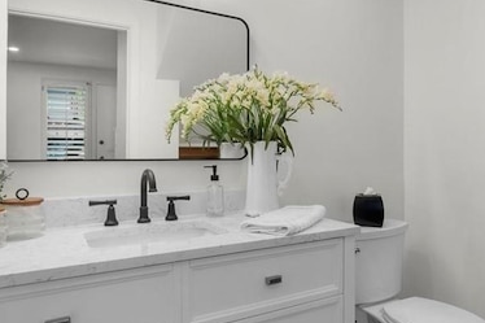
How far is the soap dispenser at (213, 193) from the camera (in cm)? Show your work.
Endpoints: (213, 164), (216, 216)
Real span ≈ 22.5 cm
Span in pixels = √((216 - 213)² + (216 - 164)²) = 52 px
Focal length ≈ 400 px
Depth = focal length · real span / span in pixels = 400 · 22.5 / 52 = 173.1 cm
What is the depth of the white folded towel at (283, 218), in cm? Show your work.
Endpoints: (240, 226), (326, 213)
Real span ≈ 30.4 cm
Span in pixels = √((326 - 240)² + (226 - 213)²) = 87 px
Depth = focal length · real span / span in pixels = 400 · 30.4 / 87 = 139.8 cm
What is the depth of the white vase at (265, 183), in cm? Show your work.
Endpoints: (264, 141), (259, 215)
Real span ≈ 30.9 cm
Span in pixels = √((264 - 259)² + (215 - 141)²) = 74 px
Depth = focal length · real span / span in pixels = 400 · 30.9 / 74 = 167.0 cm
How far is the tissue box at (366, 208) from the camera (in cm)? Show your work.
Endpoints: (368, 194), (368, 227)
Real span ≈ 17.0 cm
Span in pixels = 227 - 194 = 33 px
Depth = focal length · real span / span in pixels = 400 · 17.0 / 33 = 206.1 cm
